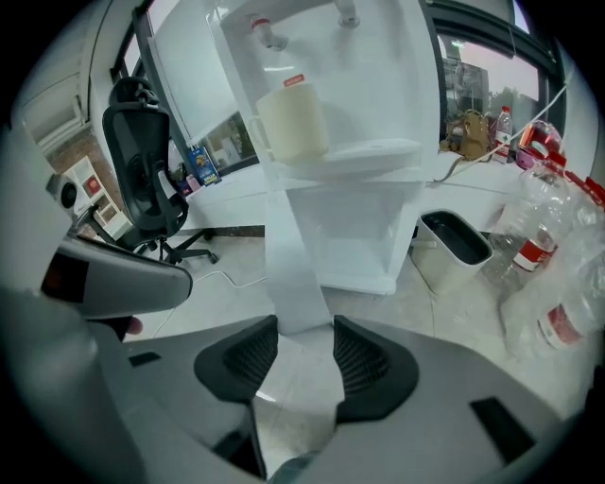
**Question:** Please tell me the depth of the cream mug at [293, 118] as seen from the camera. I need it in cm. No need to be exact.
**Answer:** 14 cm

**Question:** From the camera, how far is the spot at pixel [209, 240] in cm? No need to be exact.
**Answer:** 112 cm

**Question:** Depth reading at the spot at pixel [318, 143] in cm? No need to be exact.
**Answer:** 16 cm

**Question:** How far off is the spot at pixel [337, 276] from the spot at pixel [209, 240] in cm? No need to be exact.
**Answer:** 115 cm

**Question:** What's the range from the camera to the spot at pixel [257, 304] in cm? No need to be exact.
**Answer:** 57 cm

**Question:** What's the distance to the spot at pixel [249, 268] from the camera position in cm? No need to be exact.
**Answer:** 73 cm

